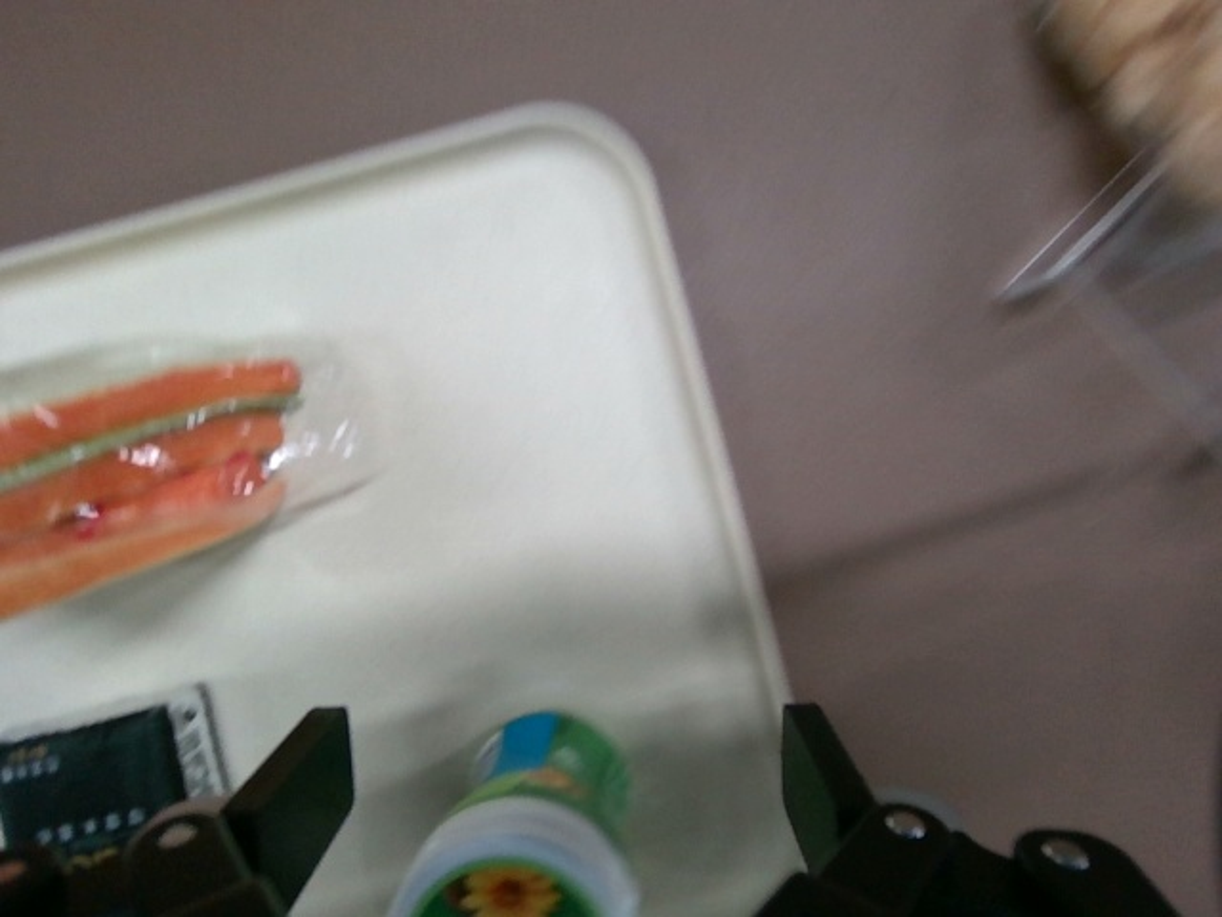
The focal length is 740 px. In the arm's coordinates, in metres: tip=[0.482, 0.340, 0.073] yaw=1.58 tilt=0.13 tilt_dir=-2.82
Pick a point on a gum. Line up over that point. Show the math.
Gum: at (539, 812)
Where the gripper would land: (601, 624)
Error right in the picture ≈ -0.009 m
Error up in the picture ≈ -0.027 m
Picture right, in the arm's axes = (cos(yaw), sin(yaw)) = (cos(1.58), sin(1.58)) = (-0.009, 1.000)
Picture up, in the arm's axes = (-sin(yaw), cos(yaw)) = (-1.000, -0.009)
Move = error right × picture right + error up × picture up = -0.009 × (-0.009, 1.000) + (-0.027) × (-1.000, -0.009) = (0.027, -0.009) m
Goal = tip + move = (0.482, 0.340) + (0.027, -0.009) = (0.509, 0.331) m
Distance to move = √(0.027² + (-0.009)²) = 0.028 m
Lined up already (within 0.02 m)? 0.028 ≥ 0.02, so no
